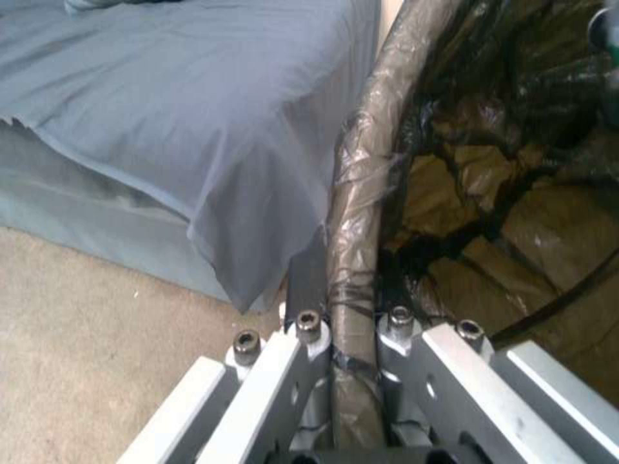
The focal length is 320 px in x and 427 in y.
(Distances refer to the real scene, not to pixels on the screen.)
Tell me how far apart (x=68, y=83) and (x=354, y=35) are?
0.46m

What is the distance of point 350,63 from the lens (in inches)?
21.43

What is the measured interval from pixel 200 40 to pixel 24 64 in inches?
12.18

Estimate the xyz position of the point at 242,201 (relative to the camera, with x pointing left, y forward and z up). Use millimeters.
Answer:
(70, 338, 28)

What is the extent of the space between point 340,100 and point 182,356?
0.40 meters

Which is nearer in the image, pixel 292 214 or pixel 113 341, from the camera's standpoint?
pixel 292 214

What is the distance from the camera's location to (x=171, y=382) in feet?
1.59

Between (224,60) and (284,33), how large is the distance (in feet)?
0.37

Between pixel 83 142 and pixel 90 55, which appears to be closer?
pixel 83 142

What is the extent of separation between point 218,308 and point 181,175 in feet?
0.91

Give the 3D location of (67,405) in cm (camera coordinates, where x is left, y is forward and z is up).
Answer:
(36.3, 47.4, -19.1)

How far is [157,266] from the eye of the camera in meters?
0.58

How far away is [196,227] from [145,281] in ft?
1.23

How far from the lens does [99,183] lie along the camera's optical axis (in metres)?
0.41

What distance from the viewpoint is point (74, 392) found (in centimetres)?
48.6

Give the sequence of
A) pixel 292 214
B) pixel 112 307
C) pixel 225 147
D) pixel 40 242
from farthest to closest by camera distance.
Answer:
pixel 40 242, pixel 112 307, pixel 292 214, pixel 225 147

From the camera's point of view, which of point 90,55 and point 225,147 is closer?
point 225,147

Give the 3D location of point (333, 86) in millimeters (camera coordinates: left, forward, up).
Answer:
(-38, 473, 169)

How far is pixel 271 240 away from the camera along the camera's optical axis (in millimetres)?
380

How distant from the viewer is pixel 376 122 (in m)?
0.12

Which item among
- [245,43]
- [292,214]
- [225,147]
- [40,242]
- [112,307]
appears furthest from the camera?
[40,242]

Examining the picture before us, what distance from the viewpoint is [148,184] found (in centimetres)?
34.2

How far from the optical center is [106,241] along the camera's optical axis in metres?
0.61
